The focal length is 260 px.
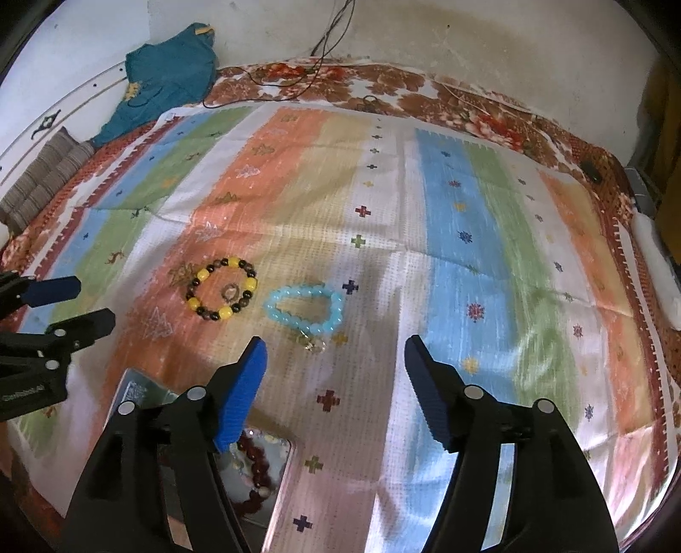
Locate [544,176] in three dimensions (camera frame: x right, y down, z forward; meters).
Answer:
(0.510, -0.254, 0.469)

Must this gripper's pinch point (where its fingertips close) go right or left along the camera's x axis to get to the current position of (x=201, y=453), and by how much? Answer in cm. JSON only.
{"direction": "left", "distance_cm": 3.7}

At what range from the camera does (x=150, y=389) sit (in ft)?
0.51

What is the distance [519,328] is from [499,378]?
0.230 ft

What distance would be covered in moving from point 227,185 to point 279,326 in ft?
0.80

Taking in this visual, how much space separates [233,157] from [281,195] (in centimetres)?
15.1

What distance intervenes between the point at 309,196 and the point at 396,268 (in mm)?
155

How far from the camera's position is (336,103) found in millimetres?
556

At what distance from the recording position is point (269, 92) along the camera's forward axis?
1.923 feet

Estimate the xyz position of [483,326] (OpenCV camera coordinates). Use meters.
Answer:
(0.153, 0.051, 0.247)

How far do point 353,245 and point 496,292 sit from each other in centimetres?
17.9

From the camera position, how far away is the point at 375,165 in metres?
0.39

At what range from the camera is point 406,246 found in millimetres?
296

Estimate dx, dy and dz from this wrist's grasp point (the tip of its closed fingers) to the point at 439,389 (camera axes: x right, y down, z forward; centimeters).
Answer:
(3.2, 0.1, -5.1)

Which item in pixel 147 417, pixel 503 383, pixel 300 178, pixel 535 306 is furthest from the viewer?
pixel 300 178

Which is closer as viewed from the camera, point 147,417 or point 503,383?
point 147,417

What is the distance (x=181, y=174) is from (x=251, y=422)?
0.40 metres

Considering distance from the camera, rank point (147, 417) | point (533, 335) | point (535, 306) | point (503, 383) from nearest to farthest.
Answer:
point (147, 417) < point (503, 383) < point (533, 335) < point (535, 306)

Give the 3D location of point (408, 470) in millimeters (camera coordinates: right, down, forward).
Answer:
(55, 155, 164)

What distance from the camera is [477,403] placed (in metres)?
0.07

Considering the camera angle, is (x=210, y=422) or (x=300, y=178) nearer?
(x=210, y=422)

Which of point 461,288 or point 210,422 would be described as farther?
point 461,288

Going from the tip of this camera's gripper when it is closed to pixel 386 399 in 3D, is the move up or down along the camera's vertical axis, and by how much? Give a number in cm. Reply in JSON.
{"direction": "down", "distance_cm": 6.4}

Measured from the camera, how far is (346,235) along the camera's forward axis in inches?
11.79

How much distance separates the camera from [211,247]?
0.29 m

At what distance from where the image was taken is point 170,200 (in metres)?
0.33

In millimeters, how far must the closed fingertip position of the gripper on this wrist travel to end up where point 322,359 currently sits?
103
